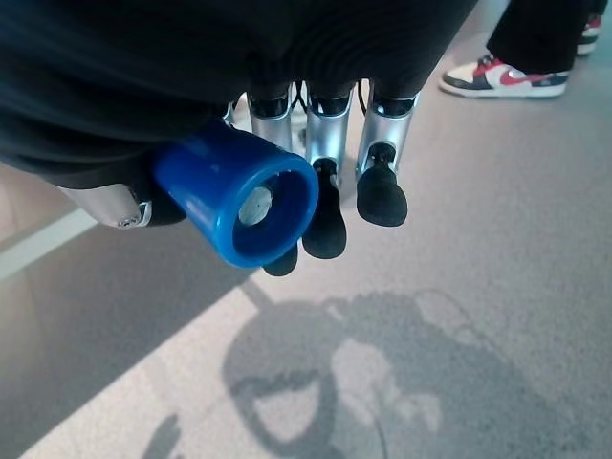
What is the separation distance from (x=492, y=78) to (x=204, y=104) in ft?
2.60

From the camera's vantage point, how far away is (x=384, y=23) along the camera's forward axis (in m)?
0.06

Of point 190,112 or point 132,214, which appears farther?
point 132,214

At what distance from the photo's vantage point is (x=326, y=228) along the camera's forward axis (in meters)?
0.12

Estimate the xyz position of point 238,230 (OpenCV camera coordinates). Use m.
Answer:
(-0.015, -0.004, 0.082)

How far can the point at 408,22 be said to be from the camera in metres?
0.06

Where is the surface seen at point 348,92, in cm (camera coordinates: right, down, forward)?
(2.1, -5.6, 11.2)

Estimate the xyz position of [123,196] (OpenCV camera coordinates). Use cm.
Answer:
(-4.4, -1.3, 7.9)

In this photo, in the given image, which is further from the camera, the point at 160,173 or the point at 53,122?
the point at 160,173

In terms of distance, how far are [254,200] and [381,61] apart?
47mm

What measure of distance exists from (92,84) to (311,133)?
93 millimetres

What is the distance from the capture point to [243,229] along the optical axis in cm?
8.3

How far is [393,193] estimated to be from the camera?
115 mm

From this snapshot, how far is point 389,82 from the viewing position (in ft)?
0.28

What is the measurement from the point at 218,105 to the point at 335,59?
29 mm

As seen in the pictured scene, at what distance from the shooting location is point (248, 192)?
2.77 inches

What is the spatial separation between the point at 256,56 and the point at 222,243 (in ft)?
0.13

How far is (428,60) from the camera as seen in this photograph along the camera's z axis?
7.7 centimetres

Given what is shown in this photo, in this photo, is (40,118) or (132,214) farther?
(132,214)

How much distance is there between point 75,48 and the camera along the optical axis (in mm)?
40
